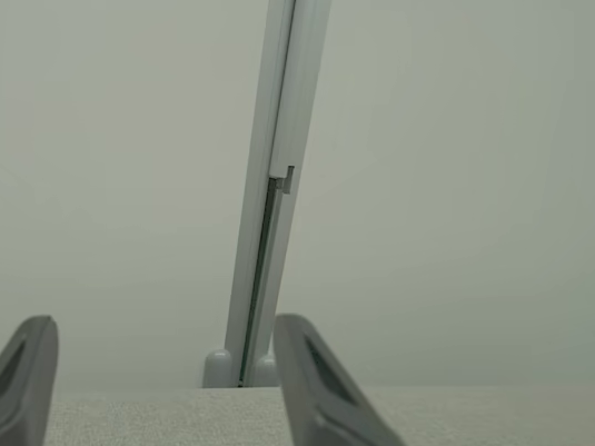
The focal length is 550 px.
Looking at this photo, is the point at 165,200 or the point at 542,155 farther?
the point at 542,155

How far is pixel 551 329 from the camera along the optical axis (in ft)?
2.996

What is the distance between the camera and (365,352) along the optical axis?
819mm

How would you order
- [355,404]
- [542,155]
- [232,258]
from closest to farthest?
[355,404]
[232,258]
[542,155]

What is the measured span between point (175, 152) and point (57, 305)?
24.8 centimetres

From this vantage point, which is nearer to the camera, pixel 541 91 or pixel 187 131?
pixel 187 131

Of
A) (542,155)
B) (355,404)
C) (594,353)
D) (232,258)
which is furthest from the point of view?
(594,353)

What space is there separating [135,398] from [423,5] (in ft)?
1.836

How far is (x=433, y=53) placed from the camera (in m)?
0.728

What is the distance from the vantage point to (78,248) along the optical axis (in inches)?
25.60

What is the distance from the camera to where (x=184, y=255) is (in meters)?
0.700

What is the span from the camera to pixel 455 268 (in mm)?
826

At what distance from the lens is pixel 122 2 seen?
1.971 ft

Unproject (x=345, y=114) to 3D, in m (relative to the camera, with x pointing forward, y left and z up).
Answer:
(0.711, -0.053, 0.132)

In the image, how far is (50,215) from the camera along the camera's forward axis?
24.71 inches

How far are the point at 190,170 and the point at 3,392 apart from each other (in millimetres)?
613

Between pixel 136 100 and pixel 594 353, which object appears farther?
pixel 594 353

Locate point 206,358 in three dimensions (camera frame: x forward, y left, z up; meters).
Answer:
(0.753, 0.127, -0.191)

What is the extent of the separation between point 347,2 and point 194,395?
483 mm

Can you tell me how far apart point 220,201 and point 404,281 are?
0.288 metres

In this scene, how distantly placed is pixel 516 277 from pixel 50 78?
691 millimetres

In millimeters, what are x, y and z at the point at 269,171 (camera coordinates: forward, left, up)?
(706, 37, 65)

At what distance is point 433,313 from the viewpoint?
83.7 cm
